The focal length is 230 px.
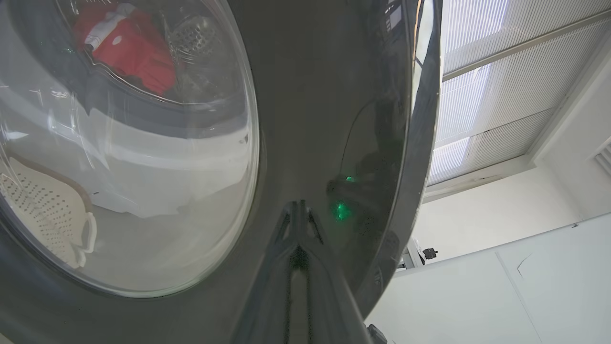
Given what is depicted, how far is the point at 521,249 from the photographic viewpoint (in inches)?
41.09

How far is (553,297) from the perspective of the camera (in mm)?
927

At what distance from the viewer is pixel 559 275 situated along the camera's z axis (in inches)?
37.19

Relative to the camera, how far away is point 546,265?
97.9cm

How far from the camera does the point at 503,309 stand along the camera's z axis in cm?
99.9

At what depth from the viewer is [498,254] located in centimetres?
108.5

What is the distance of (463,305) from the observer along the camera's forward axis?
108.7cm

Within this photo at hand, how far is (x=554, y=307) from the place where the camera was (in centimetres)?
91.1

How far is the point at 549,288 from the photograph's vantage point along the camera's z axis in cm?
94.5
